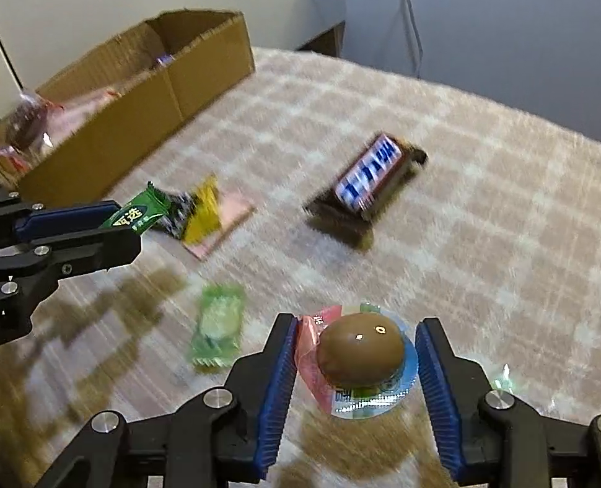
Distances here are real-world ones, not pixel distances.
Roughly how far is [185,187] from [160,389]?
143 millimetres

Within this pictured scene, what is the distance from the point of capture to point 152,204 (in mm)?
180

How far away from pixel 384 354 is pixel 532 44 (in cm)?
66.3

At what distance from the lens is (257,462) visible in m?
0.066

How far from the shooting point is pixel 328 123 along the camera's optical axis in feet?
0.908

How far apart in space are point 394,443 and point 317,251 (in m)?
0.109

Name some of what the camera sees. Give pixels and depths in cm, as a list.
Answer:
- checked worktop [568, 273]: 16.9 cm
- packaged brown egg [360, 348]: 10.3 cm

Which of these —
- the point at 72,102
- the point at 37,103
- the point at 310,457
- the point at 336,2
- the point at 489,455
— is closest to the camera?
the point at 489,455

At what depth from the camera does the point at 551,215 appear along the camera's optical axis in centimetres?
19.2

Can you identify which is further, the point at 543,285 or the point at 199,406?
the point at 543,285

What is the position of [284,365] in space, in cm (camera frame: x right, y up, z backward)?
(-0.5, -3.1, -9.4)

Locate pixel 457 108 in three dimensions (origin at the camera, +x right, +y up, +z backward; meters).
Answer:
(0.121, 0.107, -0.266)

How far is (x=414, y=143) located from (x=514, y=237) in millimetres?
98

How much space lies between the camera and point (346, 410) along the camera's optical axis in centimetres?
11.5

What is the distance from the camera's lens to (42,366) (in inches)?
7.39

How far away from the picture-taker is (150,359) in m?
0.184

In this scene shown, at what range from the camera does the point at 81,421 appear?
0.540 ft

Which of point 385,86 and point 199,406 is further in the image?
point 385,86
